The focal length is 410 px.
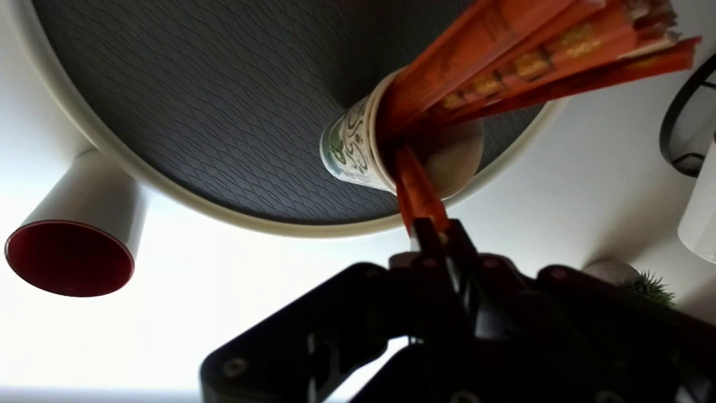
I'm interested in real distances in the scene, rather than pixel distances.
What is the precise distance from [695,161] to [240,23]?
52.9 cm

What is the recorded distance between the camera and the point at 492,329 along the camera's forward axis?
4.32 inches

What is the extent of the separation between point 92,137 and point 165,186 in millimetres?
68

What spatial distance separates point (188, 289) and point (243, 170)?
8.55 inches

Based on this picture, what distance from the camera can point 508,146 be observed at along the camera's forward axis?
1.361 ft

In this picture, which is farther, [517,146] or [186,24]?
[517,146]

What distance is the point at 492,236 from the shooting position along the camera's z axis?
0.54m

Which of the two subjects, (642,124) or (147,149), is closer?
(147,149)

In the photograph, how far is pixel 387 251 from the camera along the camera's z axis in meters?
0.52

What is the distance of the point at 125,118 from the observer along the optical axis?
336 mm

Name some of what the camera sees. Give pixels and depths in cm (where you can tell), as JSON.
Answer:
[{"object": "patterned paper cup", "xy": [353, 143]}, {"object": "slim red-orange paper packet", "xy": [417, 187], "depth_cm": 18.8}]

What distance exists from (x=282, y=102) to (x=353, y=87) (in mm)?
62

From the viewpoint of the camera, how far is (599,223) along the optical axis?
55.3 cm

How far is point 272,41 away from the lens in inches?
12.55

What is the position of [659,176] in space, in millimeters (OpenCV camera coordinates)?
(369, -33, 509)

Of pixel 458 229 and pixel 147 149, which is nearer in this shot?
pixel 458 229

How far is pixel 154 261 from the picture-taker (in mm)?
474

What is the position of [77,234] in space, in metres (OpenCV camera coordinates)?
(-0.236, 0.027, 0.342)
